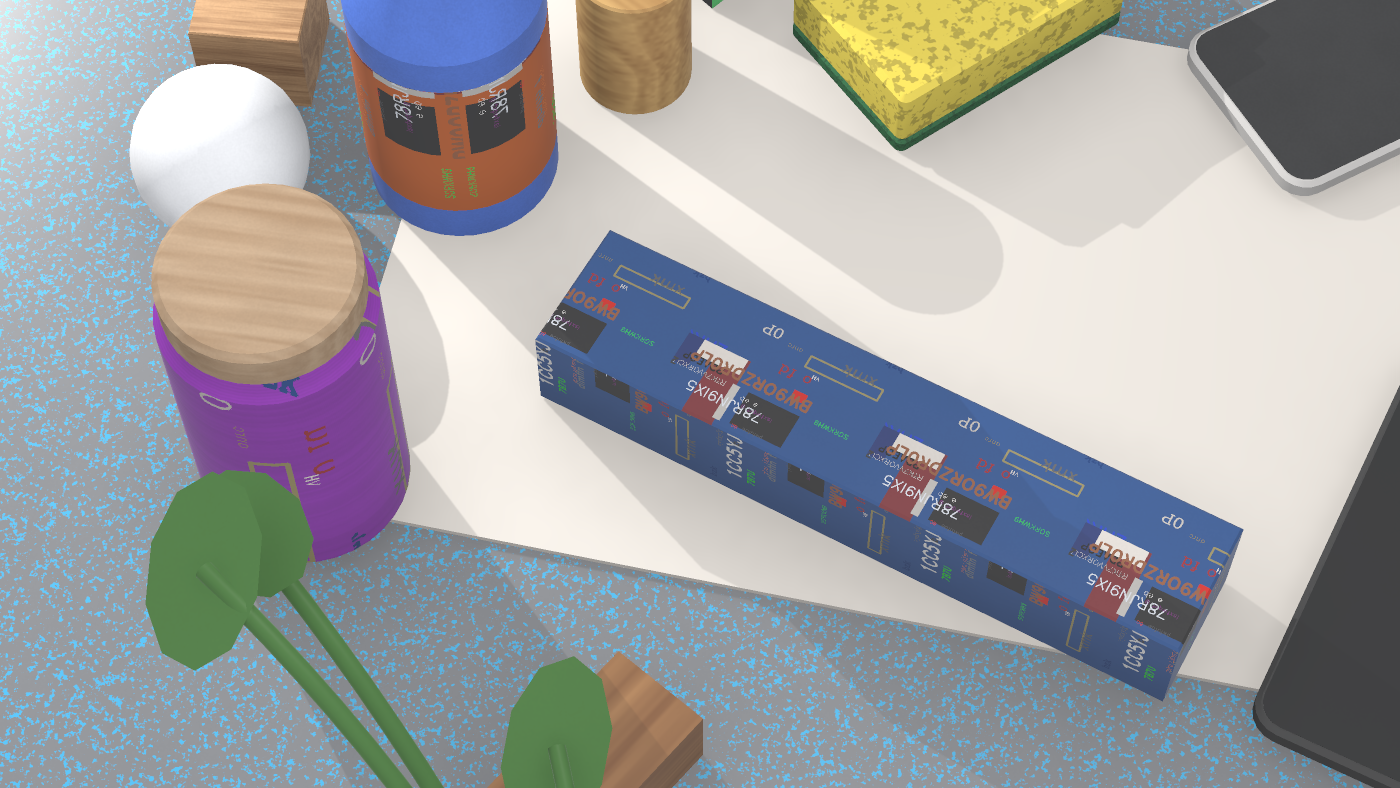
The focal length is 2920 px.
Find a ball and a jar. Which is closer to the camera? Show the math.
Ball: pixel (215, 138), depth ~ 90.4 cm
Jar: pixel (284, 356), depth ~ 78.5 cm
Compare the depths: 78.5 < 90.4
Answer: jar
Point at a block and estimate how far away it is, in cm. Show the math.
Pixel: (264, 40)
Endpoints: (189, 27), (321, 55)
Apparent size = sqrt((321 - 189)**2 + (55 - 27)**2) = 135 px
Physical size ~ 4.7 cm
Depth = focal length * physical size / apparent size = 2920 * 4.7 / 135 = 101.7 cm
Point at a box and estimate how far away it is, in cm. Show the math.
Pixel: (887, 463)
Endpoints: (562, 300), (1206, 617)
Apparent size = sqrt((1206 - 562)**2 + (617 - 300)**2) = 718 px
Physical size ~ 21.6 cm
Depth = focal length * physical size / apparent size = 2920 * 21.6 / 718 = 87.8 cm
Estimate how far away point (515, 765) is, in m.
0.630
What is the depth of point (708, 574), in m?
0.887
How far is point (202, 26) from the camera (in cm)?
94.7
